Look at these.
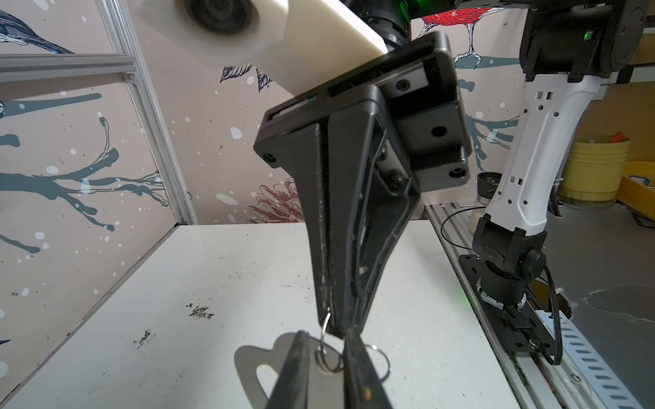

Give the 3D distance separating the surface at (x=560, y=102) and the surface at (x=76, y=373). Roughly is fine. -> 30 in
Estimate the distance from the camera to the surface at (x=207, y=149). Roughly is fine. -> 28 in
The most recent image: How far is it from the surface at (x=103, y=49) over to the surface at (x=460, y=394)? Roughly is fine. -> 36 in
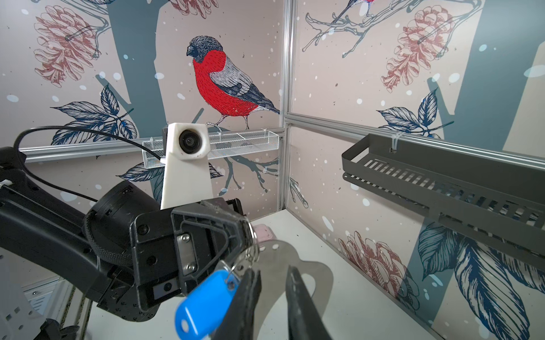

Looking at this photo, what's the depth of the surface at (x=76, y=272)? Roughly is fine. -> 8 in
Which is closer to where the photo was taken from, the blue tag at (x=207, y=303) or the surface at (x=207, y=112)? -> the blue tag at (x=207, y=303)
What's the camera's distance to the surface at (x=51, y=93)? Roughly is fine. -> 19 in
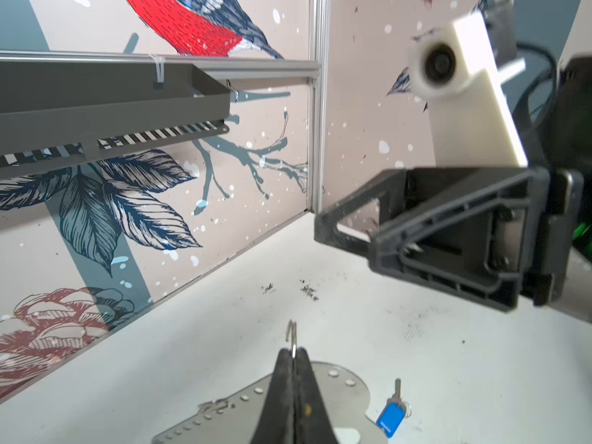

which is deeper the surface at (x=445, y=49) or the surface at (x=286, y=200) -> the surface at (x=286, y=200)
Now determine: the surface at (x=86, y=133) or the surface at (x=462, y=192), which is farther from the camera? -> the surface at (x=86, y=133)
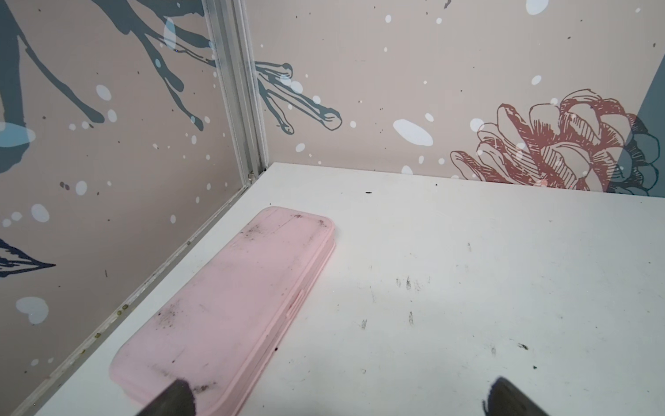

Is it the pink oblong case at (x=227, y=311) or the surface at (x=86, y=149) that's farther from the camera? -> the surface at (x=86, y=149)
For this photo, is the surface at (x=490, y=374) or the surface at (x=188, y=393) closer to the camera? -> the surface at (x=188, y=393)
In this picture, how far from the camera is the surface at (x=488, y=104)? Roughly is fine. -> 17 in
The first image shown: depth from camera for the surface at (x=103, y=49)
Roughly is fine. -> 22 in
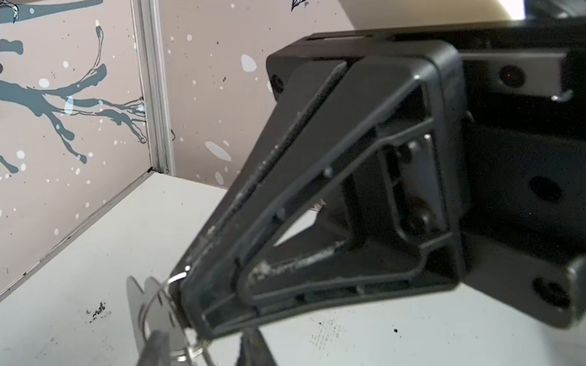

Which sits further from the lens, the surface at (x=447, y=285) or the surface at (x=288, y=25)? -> the surface at (x=288, y=25)
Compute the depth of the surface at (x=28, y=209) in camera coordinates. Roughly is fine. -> 22 in
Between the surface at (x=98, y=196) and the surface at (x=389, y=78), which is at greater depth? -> the surface at (x=98, y=196)
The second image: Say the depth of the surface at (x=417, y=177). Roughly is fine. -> 16 in
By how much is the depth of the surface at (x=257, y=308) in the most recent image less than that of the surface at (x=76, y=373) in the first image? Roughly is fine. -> 12 in
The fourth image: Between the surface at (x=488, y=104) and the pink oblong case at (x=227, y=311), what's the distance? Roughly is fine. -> 16 in
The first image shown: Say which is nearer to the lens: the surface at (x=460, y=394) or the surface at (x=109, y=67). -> the surface at (x=460, y=394)
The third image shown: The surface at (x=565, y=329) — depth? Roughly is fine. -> 19 in
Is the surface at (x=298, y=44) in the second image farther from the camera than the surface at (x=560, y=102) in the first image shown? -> yes
